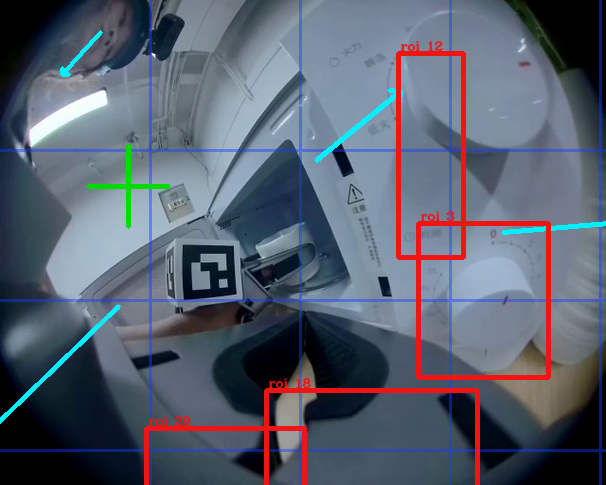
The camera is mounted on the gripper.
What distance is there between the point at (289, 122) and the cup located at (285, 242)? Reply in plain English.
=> Measured in 3D, the distance from the point at (289, 122) to the cup located at (285, 242) is 161mm.
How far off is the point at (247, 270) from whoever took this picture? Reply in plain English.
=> The scene depth at the point at (247, 270) is 155mm.
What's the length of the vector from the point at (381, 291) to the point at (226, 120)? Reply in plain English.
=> The actual distance between the point at (381, 291) and the point at (226, 120) is close to 2178mm.
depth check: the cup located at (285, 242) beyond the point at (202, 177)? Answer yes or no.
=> No.
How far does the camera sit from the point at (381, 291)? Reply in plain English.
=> The distance between the lens and the point at (381, 291) is 115mm.
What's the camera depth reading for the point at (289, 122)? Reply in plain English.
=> Along the camera's viewing axis, the point at (289, 122) is 89mm out.
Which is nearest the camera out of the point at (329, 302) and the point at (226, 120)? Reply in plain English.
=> Between the point at (329, 302) and the point at (226, 120), the one closer to the camera is the point at (329, 302).
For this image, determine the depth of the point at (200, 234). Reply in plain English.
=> The scene depth at the point at (200, 234) is 277mm.
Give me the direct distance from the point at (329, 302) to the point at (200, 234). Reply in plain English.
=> The Euclidean distance from the point at (329, 302) to the point at (200, 234) measures 300mm.
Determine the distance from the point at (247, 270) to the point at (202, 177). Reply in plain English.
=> The straight-line distance between the point at (247, 270) and the point at (202, 177) is 3042mm.
